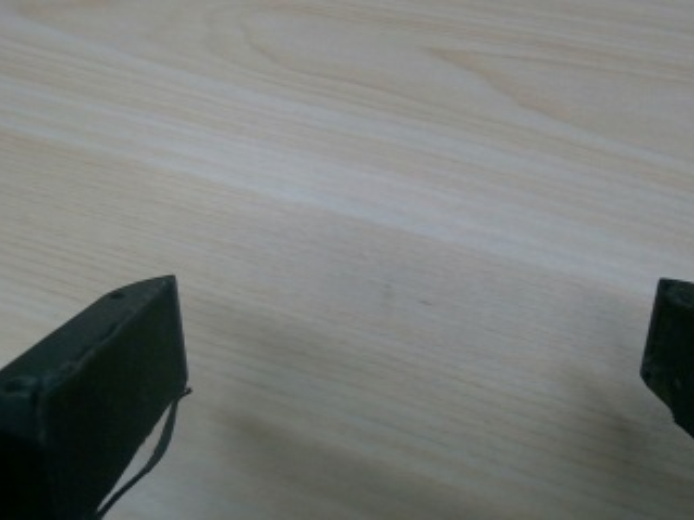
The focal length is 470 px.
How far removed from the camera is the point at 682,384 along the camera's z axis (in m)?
0.07

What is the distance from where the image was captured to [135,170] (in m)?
0.14

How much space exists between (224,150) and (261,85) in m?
0.03

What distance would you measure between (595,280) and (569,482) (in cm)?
4.7

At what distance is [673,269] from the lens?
0.11 m

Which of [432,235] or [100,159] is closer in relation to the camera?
[432,235]

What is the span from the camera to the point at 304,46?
161mm

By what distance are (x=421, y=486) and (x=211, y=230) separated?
8.3 centimetres

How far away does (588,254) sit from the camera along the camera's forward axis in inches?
4.57

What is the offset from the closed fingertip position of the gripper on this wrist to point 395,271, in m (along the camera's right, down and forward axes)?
(-0.002, -0.003, 0.007)

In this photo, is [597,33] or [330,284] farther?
[597,33]

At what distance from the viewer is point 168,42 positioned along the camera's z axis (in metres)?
0.17

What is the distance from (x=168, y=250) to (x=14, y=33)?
0.12 meters

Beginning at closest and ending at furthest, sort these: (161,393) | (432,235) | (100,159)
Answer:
(161,393) < (432,235) < (100,159)

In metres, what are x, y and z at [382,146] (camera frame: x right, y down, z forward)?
(0.011, -0.033, 0.138)

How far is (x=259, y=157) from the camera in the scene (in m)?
0.14

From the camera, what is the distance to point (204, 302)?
0.12m

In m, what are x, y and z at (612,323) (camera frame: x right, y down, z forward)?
(0.062, 0.015, 0.107)

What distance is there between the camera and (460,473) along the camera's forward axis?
9.6cm

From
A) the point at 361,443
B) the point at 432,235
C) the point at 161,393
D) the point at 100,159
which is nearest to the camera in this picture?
the point at 161,393

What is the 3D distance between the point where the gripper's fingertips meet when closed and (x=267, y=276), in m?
0.04

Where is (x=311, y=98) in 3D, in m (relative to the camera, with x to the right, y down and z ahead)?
(-0.011, -0.051, 0.150)

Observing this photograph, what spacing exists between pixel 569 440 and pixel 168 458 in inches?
3.38

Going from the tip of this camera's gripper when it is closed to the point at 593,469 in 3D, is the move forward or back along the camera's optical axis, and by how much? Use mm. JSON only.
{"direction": "back", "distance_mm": 18}

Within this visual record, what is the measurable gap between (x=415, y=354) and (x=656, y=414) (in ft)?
0.17

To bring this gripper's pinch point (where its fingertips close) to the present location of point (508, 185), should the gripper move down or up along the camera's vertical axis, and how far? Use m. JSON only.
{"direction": "up", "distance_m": 0.027}
